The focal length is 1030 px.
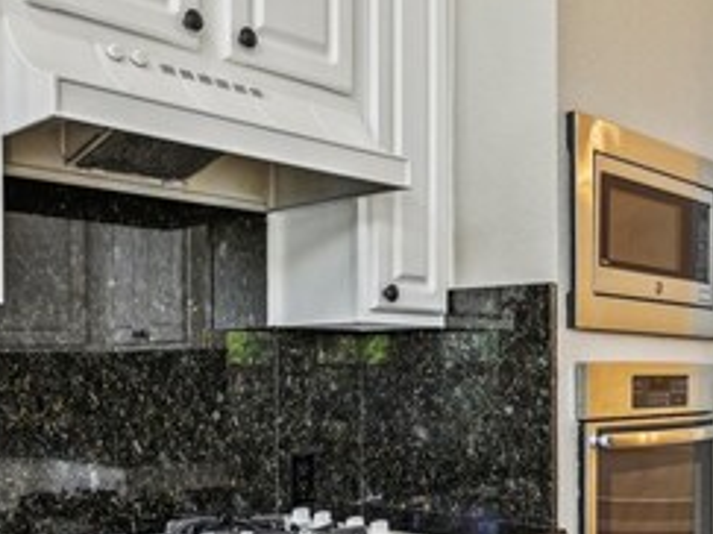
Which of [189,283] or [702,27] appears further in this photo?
[702,27]

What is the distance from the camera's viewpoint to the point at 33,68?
170 centimetres

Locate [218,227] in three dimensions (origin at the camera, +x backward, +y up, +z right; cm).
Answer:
(-247, 9, -32)

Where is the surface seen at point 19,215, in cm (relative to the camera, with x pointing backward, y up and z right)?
(-213, 10, -66)

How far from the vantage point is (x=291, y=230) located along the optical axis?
98.1 inches

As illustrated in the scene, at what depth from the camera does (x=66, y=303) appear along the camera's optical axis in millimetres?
2163

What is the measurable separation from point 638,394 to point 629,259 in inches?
13.1

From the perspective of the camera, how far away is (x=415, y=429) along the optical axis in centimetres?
251

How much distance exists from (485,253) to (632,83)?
59 centimetres

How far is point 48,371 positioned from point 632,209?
1.38 metres

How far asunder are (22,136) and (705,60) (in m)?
1.87

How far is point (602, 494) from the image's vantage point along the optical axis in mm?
2349

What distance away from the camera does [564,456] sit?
7.46 ft

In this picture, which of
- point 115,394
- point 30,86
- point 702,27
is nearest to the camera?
point 30,86

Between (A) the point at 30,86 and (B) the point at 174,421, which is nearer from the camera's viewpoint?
(A) the point at 30,86

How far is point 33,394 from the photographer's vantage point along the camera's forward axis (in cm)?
209

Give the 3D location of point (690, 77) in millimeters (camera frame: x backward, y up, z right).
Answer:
(-2815, 511, 913)

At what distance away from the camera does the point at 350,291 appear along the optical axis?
2336 millimetres

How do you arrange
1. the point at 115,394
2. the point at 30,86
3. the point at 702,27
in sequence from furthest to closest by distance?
the point at 702,27
the point at 115,394
the point at 30,86

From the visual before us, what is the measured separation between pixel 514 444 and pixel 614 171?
0.69 m

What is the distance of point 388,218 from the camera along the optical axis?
2344mm

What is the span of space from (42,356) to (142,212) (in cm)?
41

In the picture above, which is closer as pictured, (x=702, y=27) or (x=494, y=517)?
(x=494, y=517)
